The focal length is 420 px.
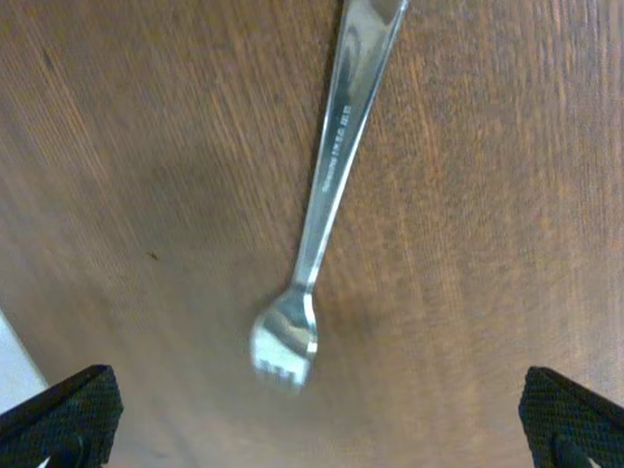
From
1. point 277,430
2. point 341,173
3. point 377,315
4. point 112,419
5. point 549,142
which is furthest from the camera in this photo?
point 277,430

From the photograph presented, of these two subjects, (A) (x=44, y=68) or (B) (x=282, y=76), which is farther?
(A) (x=44, y=68)

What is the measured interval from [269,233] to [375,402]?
93 mm

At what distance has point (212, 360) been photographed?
222 millimetres

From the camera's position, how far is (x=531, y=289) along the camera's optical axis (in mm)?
147

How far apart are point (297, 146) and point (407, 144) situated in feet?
0.13

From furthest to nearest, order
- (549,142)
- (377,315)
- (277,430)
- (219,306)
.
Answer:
(277,430), (219,306), (377,315), (549,142)

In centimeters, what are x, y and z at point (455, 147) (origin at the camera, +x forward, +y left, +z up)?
(13.6, -4.7, 2.8)

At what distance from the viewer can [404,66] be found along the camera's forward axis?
0.13 meters

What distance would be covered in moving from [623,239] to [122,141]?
7.53 inches

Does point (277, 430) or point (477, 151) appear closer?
point (477, 151)

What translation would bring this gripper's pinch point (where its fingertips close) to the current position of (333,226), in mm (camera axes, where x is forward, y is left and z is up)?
(70, -8, 37)

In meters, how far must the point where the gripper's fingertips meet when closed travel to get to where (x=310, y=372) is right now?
0.11

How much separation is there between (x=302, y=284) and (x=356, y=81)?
0.269 ft

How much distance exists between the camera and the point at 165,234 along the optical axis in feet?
0.64

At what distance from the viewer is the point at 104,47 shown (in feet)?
0.54

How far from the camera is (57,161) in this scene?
0.656ft

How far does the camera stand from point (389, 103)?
0.14 metres

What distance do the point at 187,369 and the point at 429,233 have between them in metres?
0.16

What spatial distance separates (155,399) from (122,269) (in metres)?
0.09

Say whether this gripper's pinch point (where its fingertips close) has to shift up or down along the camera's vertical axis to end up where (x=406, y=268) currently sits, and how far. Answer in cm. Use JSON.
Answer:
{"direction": "up", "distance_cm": 2.1}

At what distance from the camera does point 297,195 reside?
0.16 meters

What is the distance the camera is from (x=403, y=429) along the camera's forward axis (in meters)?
0.20

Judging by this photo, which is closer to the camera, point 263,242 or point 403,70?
point 403,70

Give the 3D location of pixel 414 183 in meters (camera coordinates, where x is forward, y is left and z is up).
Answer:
(0.146, -0.035, 0.017)

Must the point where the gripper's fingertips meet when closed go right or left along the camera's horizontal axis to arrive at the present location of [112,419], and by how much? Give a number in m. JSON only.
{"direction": "left", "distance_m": 0.045}

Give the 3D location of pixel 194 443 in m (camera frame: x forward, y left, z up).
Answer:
(0.262, 0.073, -0.131)
